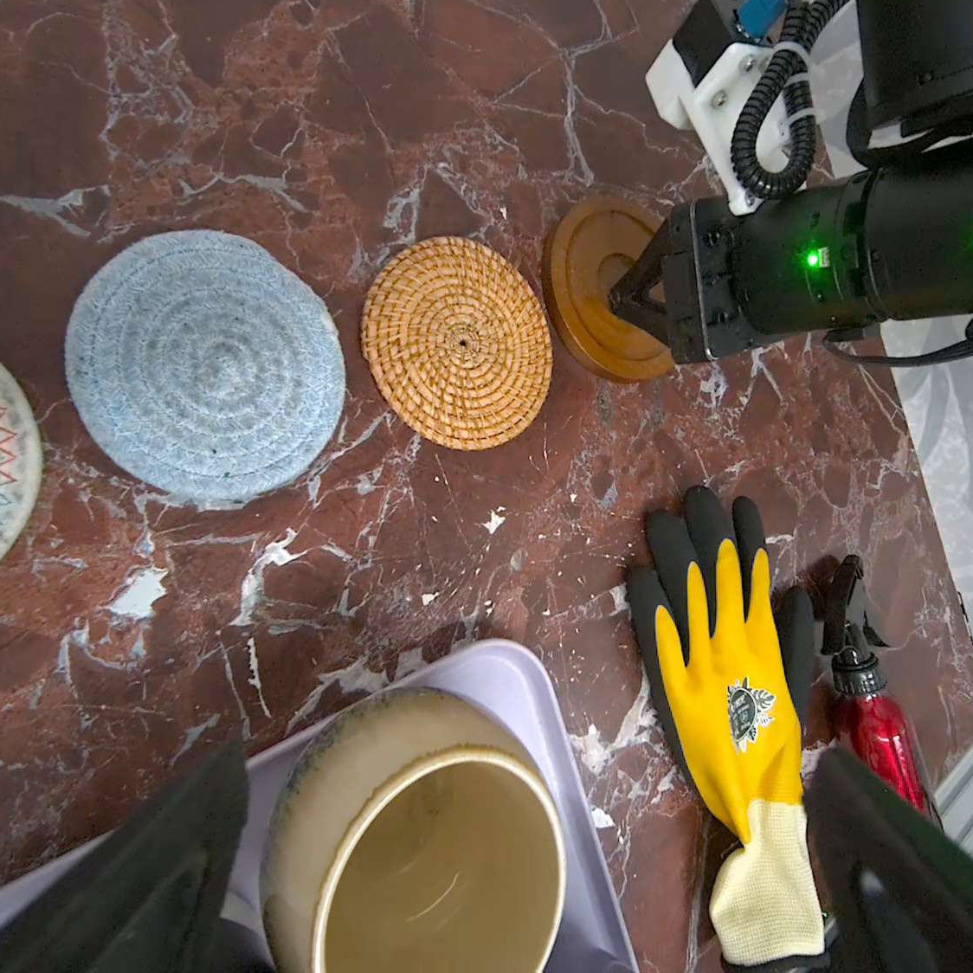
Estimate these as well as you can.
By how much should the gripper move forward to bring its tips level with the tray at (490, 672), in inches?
About 6.0in.

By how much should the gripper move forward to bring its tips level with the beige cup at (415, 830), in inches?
About 3.8in.

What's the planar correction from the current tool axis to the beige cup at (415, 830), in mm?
45mm to the left, 161mm down.

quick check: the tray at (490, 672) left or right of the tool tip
Left.

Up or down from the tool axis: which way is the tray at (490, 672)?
Down.

